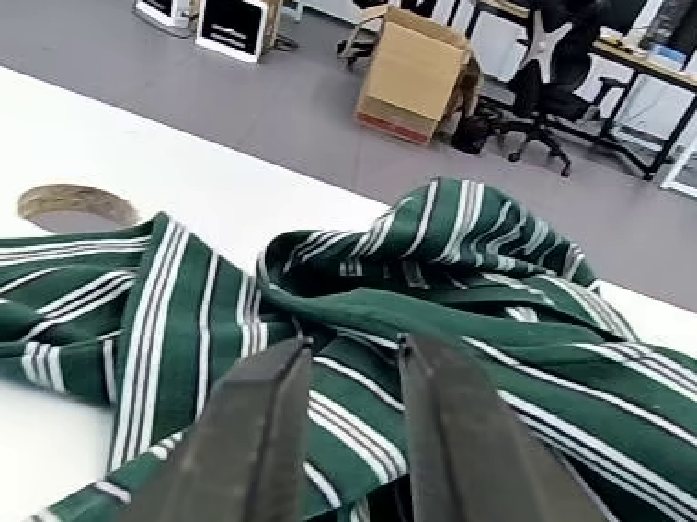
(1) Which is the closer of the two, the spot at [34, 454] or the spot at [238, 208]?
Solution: the spot at [34, 454]
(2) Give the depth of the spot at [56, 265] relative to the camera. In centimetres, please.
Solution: about 24.0 centimeters
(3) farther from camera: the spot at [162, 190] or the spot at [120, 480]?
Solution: the spot at [162, 190]
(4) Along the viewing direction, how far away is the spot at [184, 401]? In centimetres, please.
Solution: about 19.3 centimeters
